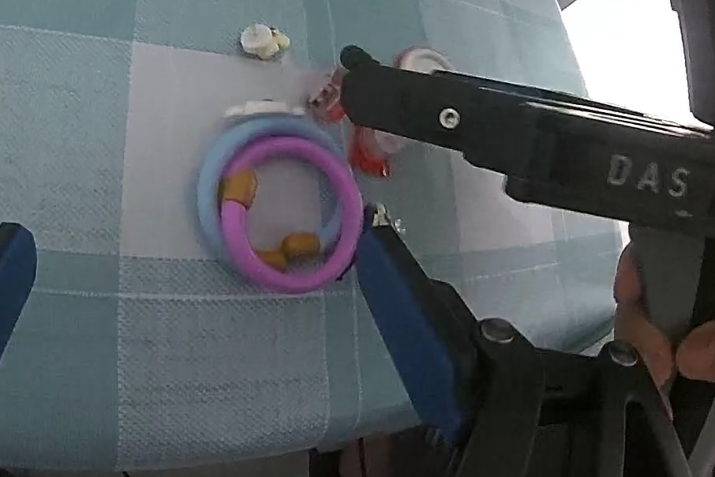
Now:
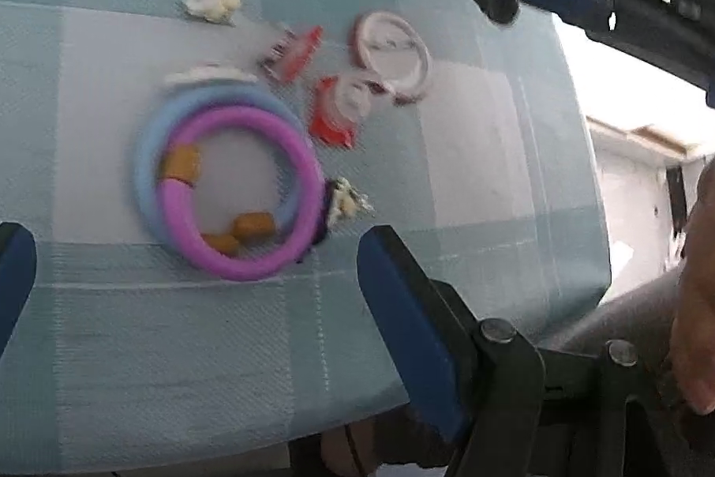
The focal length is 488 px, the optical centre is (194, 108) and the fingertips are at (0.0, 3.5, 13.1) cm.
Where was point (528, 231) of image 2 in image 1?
[547, 257]
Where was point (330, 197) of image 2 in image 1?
[368, 220]
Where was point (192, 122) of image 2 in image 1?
[248, 151]
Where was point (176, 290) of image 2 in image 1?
[229, 301]
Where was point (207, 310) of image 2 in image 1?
[256, 321]
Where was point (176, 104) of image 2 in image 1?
[233, 134]
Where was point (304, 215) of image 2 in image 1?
[345, 236]
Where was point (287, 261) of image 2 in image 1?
[329, 277]
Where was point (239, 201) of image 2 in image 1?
[288, 223]
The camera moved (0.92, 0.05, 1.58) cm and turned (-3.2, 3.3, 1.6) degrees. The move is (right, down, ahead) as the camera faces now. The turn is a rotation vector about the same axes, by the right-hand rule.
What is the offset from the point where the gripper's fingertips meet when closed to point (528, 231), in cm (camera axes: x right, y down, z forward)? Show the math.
Same point in image 1: (547, 257)
Lens distortion: too large to triangulate
Depth by eye ≈ 18.8 cm
Right of the camera ≈ 16.0 cm
Down from the camera ≈ 5.9 cm
From the fingertips = (right, down, depth) − fingertips = (16.0, 5.9, 18.8) − (0.0, 3.5, 13.1) = (16.0, 2.4, 5.7) cm
Between the fingers? no
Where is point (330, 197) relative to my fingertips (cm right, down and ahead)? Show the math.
Same point in image 1: (368, 220)
Lens distortion: too large to triangulate
Depth by eye ≈ 14.4 cm
Right of the camera ≈ 4.2 cm
Down from the camera ≈ 2.7 cm
From the fingertips = (right, down, depth) − fingertips = (4.2, 2.7, 14.4) − (0.0, 3.5, 13.1) = (4.2, -0.8, 1.3) cm
Between the fingers? maybe
